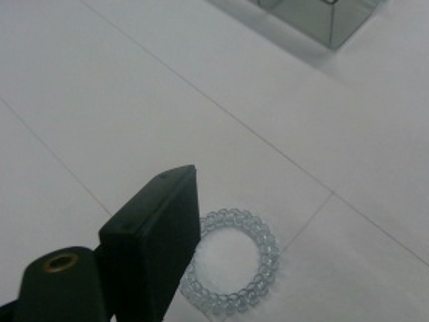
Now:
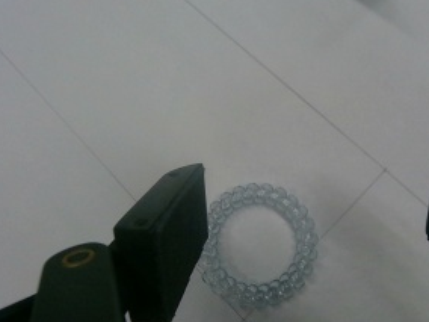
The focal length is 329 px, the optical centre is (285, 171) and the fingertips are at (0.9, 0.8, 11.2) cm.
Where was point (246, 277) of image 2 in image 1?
[218, 288]
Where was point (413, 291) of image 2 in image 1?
[362, 293]
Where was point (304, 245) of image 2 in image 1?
[267, 257]
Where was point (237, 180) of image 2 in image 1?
[210, 207]
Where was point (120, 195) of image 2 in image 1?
[103, 218]
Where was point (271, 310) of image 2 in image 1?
[240, 317]
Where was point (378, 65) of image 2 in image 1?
[324, 111]
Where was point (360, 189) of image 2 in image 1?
[313, 210]
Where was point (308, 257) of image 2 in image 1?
[271, 268]
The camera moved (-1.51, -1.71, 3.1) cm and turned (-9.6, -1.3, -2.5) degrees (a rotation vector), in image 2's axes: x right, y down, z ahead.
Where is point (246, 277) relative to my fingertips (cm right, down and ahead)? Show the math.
Same point in image 1: (218, 288)
Lens distortion: small
With the camera's turn undone = (218, 288) rotated by (9.6, 1.3, 2.5) degrees = (225, 226)
Disparity in y = 226 - 277 = -51 px
Pixels from centre = 226 - 171 = 55 px
Depth = (focal length * move down - pixels from centre * move ahead) / disparity = (329 * (-1.71) - 55 * 3.1) / (-51) = (-562.59 - 170.5) / (-51) = -733.09 / (-51) = 14.4 cm
Right of the camera = (x - centre x) * depth / focal length = (246 - 285) * 14.4 / 329 = -1.7 cm
Down from the camera = (y - centre y) * depth / focal length = (277 - 171) * 14.4 / 329 = 4.6 cm
Offset = (right, down, depth) - fingertips = (-1.7, 4.6, 14.4) - (0.9, 0.8, 11.2) = (-2.6, 3.8, 3.2) cm
If I closed now, would that point be between the fingertips? no
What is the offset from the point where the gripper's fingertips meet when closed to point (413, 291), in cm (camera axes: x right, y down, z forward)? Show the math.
Same point in image 1: (362, 293)
Lens distortion: small
With the camera's turn undone = (362, 293) rotated by (9.6, 1.3, 2.5) degrees = (362, 237)
Disparity in y = 237 - 291 = -54 px
Pixels from centre = 237 - 171 = 66 px
Depth = (focal length * move down - pixels from centre * move ahead) / disparity = (329 * (-1.71) - 66 * 3.1) / (-54) = (-562.59 - 204.6) / (-54) = -767.19 / (-54) = 14.2 cm
Right of the camera = (x - centre x) * depth / focal length = (413 - 285) * 14.2 / 329 = 5.5 cm
Down from the camera = (y - centre y) * depth / focal length = (291 - 171) * 14.2 / 329 = 5.2 cm
Offset = (right, down, depth) - fingertips = (5.5, 5.2, 14.2) - (0.9, 0.8, 11.2) = (4.6, 4.4, 3.0) cm
If I closed now, would that point be between the fingertips? no
